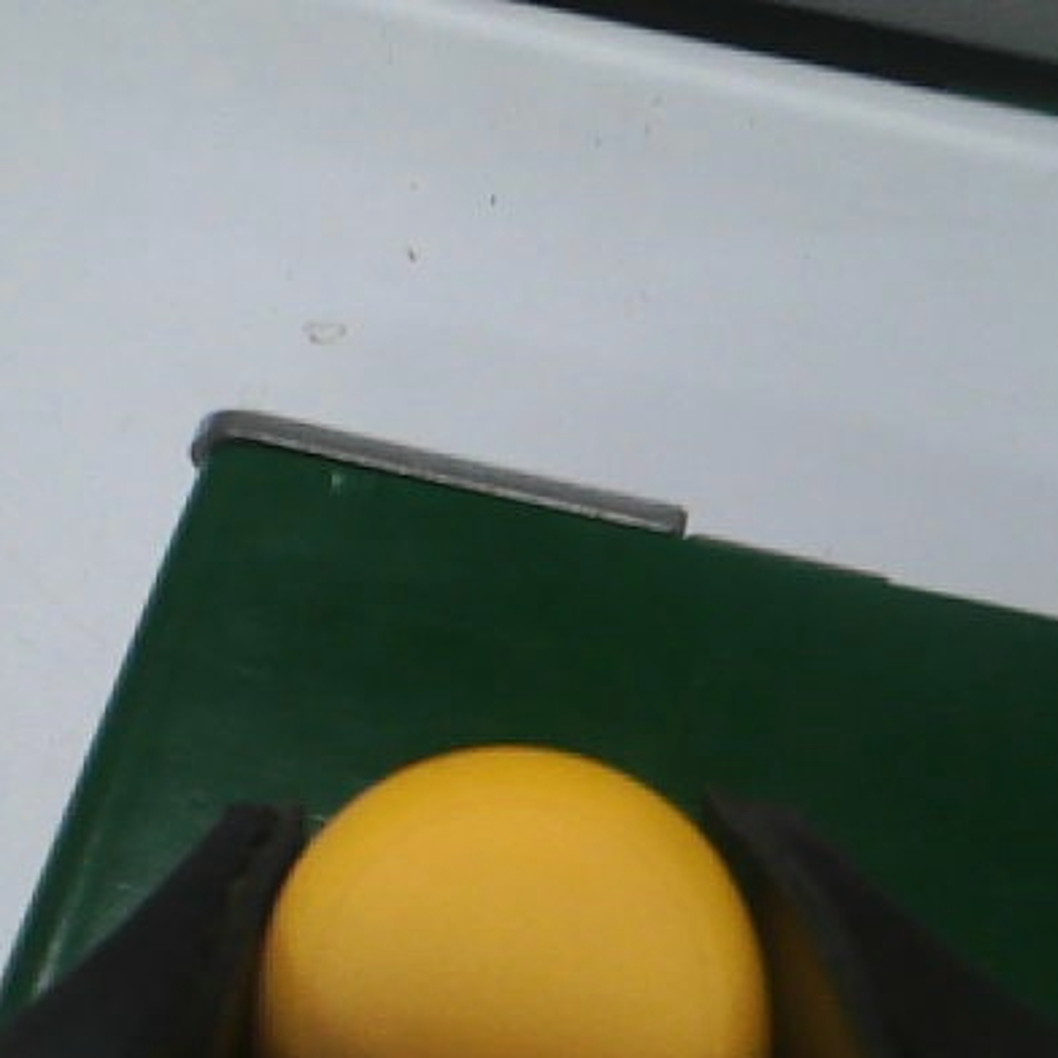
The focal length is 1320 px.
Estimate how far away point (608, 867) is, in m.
0.10
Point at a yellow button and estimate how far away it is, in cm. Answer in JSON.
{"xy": [514, 1024], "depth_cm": 9.3}
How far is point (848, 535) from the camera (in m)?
0.29
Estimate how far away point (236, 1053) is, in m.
0.09
